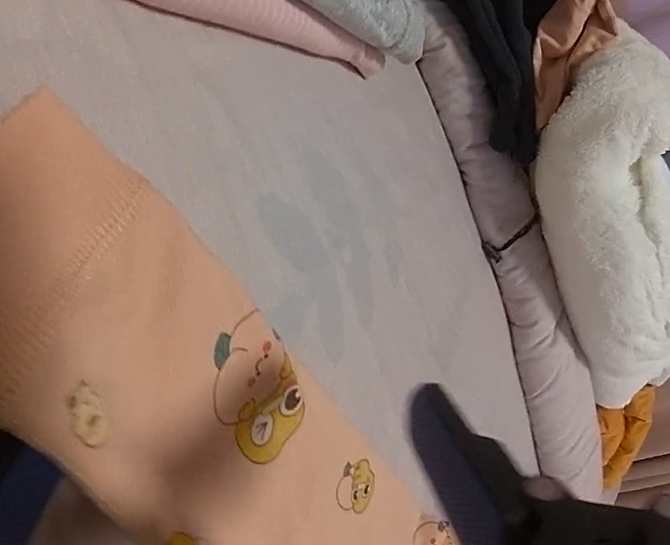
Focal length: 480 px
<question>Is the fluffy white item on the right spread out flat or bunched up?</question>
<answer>The fluffy white item is bunched up.</answer>
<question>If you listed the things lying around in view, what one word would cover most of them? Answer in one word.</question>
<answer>Fabrics</answer>
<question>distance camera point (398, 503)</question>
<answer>In this image, the depth of point (398, 503) is roughly 8.8 inches.</answer>
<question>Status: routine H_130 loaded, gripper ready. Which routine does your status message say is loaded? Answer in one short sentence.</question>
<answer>The loaded routine is H_130.</answer>
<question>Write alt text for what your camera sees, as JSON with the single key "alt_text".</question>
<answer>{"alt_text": "Peach fabric with cartoon prints in front of a pale padded surface with a leaf pattern, with other soft items around the edge"}</answer>
